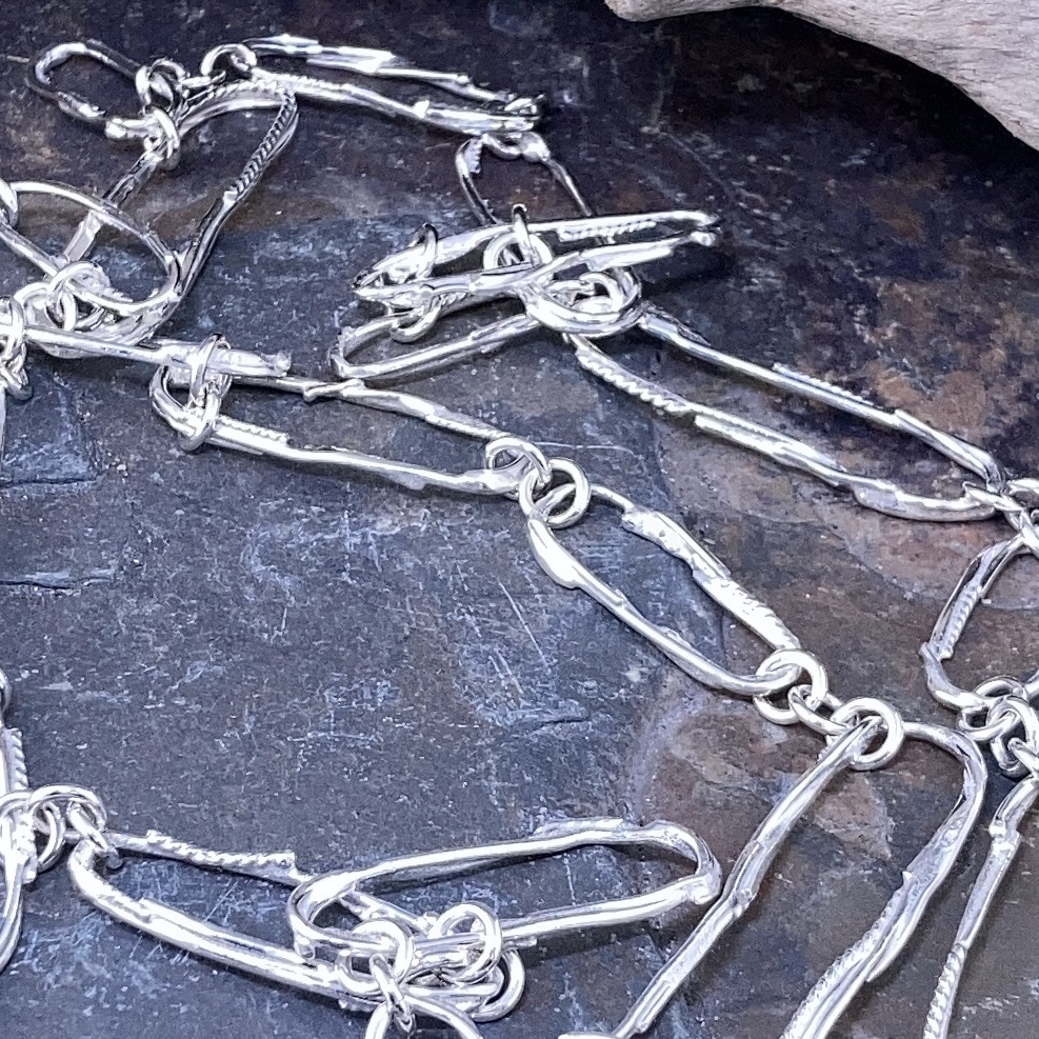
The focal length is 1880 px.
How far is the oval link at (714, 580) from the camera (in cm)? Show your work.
Endpoints: (519, 484), (798, 680)
Physical size ≈ 3.7 cm
Apparent size = sqrt((798 - 519)^2 + (680 - 484)^2) = 341 px
Distance = focal length * physical size / apparent size = 1880 * 3.7 / 341 = 20.4 cm
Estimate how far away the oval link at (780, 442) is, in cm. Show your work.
Endpoints: (576, 359), (990, 517)
Physical size ≈ 4.7 cm
Apparent size = sqrt((990 - 576)^2 + (517 - 359)^2) = 443 px
Distance = focal length * physical size / apparent size = 1880 * 4.7 / 443 = 19.9 cm
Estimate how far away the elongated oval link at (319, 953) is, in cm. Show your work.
Endpoints: (69, 868), (524, 985)
Physical size ≈ 4.5 cm
Apparent size = sqrt((524 - 69)^2 + (985 - 868)^2) = 470 px
Distance = focal length * physical size / apparent size = 1880 * 4.5 / 470 = 18.0 cm
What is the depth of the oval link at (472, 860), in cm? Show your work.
Endpoints: (295, 938), (710, 849)
Physical size ≈ 3.7 cm
Apparent size = sqrt((710 - 295)^2 + (938 - 849)^2) = 424 px
Distance = focal length * physical size / apparent size = 1880 * 3.7 / 424 = 16.4 cm
